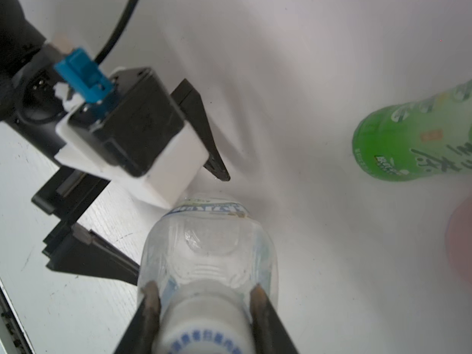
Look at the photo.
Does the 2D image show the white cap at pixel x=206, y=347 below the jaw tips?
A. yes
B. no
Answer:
A
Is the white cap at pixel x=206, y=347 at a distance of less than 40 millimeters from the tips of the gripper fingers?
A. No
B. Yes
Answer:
B
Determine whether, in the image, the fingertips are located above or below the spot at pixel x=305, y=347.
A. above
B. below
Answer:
A
